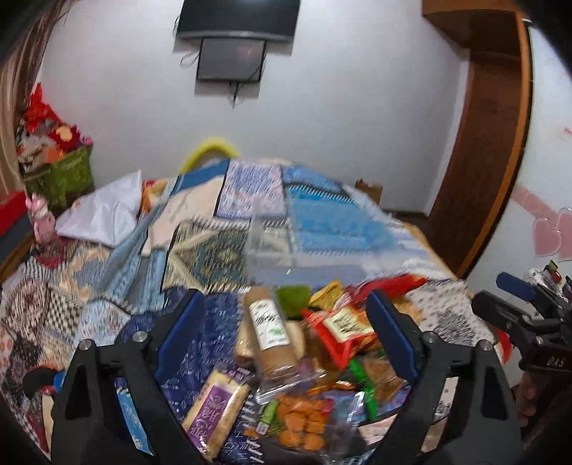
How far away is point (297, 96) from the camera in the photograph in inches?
49.43

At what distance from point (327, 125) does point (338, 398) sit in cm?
155.6

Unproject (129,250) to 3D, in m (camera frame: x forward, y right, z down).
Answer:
(0.389, -0.340, 0.043)

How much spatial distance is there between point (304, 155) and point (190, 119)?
0.84 m

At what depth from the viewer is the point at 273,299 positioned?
236 millimetres

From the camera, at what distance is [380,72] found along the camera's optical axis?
4.008 feet

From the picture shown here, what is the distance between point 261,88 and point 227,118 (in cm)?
29.7

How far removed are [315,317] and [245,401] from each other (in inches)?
4.82

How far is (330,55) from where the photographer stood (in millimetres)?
1112

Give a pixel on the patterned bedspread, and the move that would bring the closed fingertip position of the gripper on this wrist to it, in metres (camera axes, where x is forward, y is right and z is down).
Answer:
[200,250], offset (0.277, -0.168, 0.004)

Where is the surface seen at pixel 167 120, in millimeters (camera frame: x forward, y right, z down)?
(1150, -773, -717)

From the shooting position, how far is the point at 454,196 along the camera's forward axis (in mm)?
1673

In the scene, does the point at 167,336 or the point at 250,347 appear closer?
the point at 167,336

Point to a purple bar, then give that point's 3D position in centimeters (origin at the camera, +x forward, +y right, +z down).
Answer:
(215,408), at (15.2, -6.9, 17.0)

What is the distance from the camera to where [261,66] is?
1045 mm

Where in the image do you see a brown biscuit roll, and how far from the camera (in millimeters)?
(268, 333), 191 millimeters

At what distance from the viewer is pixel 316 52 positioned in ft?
3.58

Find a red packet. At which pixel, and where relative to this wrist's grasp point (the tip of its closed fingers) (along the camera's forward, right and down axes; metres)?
(343, 329), offset (0.070, 0.058, 0.064)

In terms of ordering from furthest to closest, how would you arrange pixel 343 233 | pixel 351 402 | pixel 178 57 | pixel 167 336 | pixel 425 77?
1. pixel 425 77
2. pixel 178 57
3. pixel 343 233
4. pixel 351 402
5. pixel 167 336

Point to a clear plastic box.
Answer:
[304, 247]

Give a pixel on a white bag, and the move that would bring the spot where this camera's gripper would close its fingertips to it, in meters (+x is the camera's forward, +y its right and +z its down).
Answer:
[104,215], offset (0.493, -0.695, -0.095)

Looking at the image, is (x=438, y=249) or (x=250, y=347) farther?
(x=438, y=249)

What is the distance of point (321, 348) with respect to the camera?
21.2cm
